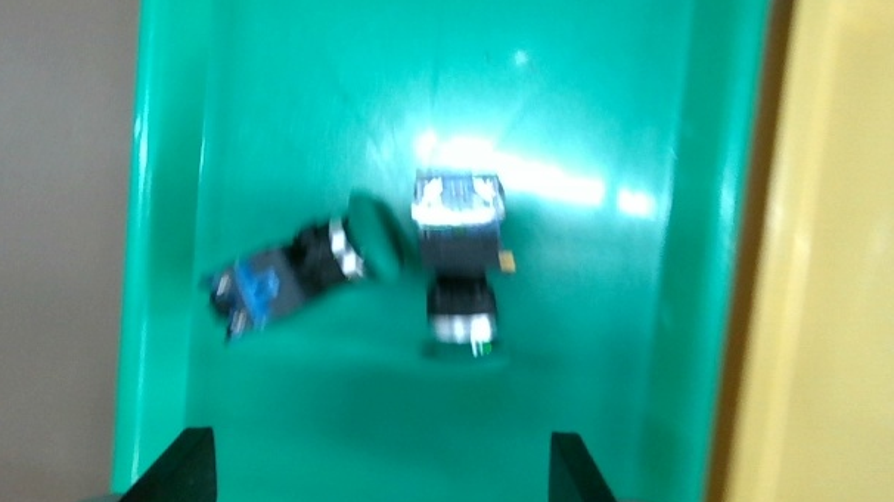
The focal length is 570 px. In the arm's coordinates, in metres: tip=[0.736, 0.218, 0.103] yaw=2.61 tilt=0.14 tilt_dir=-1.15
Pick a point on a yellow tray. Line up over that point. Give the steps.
Yellow tray: pixel (810, 479)
Spot straight below the gripper: (423, 361)
Error right in the picture ≈ 0.167 m
Error up in the picture ≈ -0.049 m
Picture right, in the arm's axes = (cos(yaw), sin(yaw)) = (cos(2.61), sin(2.61)) = (-0.862, 0.507)
Picture up, in the arm's axes = (-sin(yaw), cos(yaw)) = (-0.507, -0.862)
Move = error right × picture right + error up × picture up = 0.167 × (-0.862, 0.507) + (-0.049) × (-0.507, -0.862) = (-0.119, 0.127) m
New position = tip + move = (0.736, 0.218) + (-0.119, 0.127) = (0.617, 0.345) m
Length of the move = √((-0.119)² + 0.127²) = 0.174 m
Lined up to begin with (within 0.02 m)? 0.174 ≥ 0.02, so no
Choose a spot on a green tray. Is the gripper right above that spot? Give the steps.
Green tray: pixel (344, 37)
Spot straight below the gripper: (423, 361)
Error right in the picture ≈ -0.033 m
Error up in the picture ≈ 0.147 m
Picture right, in the arm's axes = (cos(yaw), sin(yaw)) = (cos(2.61), sin(2.61)) = (-0.862, 0.507)
Picture up, in the arm's axes = (-sin(yaw), cos(yaw)) = (-0.507, -0.862)
Move = error right × picture right + error up × picture up = -0.033 × (-0.862, 0.507) + 0.147 × (-0.507, -0.862) = (-0.046, -0.143) m
New position = tip + move = (0.736, 0.218) + (-0.046, -0.143) = (0.690, 0.075) m
Length of the move = √((-0.046)² + (-0.143)²) = 0.150 m
Lined up (within 0.02 m)? 0.150 ≥ 0.02, so no
